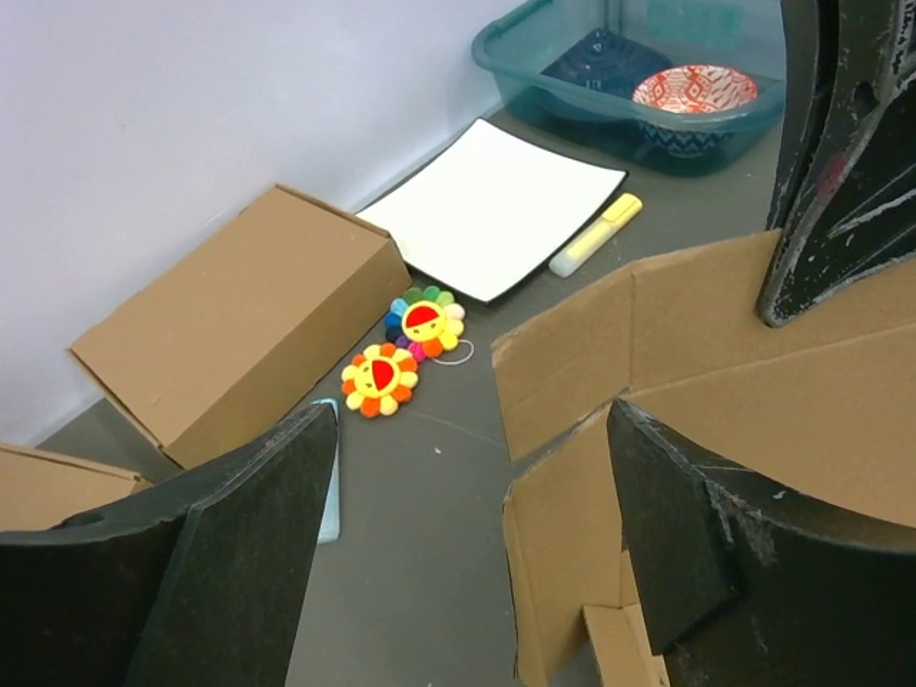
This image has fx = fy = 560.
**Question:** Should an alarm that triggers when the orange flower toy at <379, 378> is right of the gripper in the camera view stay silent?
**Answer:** Yes.

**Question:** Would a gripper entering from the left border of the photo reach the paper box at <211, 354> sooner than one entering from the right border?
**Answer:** Yes.

